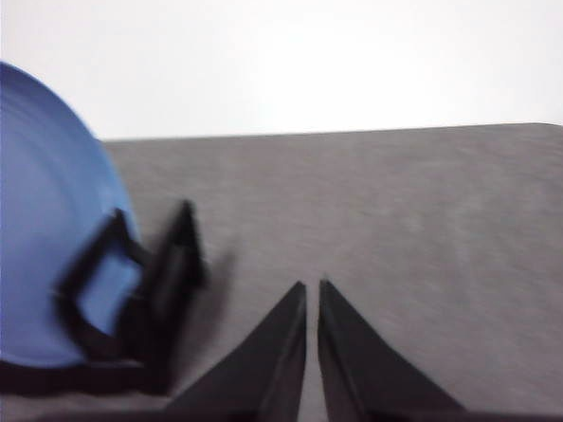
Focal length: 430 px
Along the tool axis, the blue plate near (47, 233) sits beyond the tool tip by 17.2 cm.
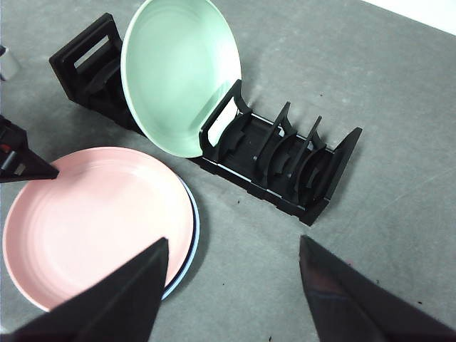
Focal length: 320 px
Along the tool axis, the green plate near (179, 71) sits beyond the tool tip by 33.4 cm.
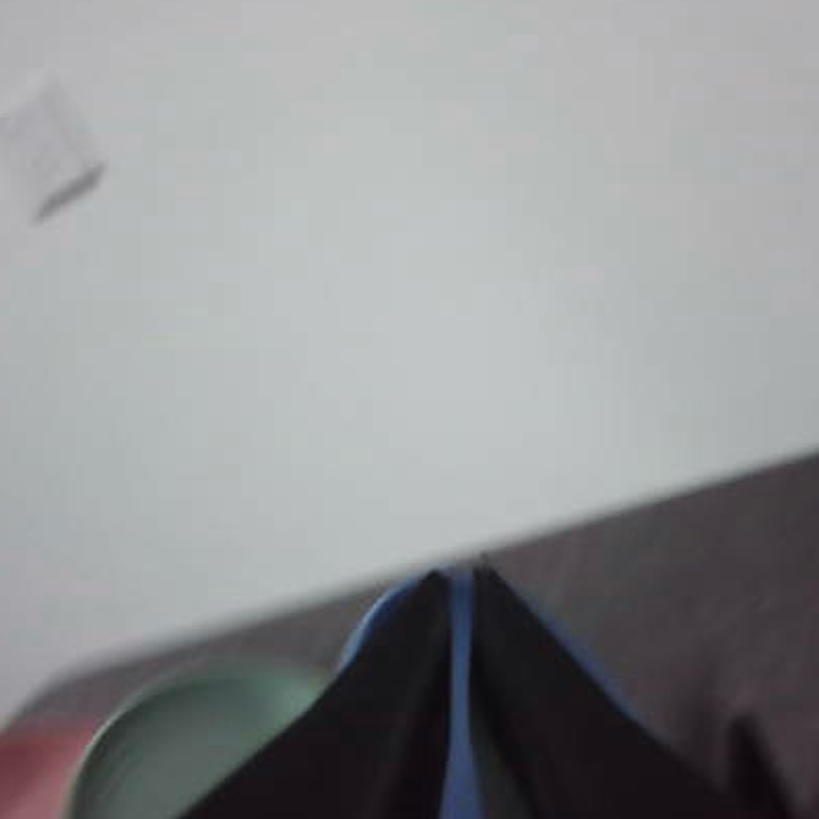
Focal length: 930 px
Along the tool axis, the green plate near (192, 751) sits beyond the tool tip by 26.2 cm.
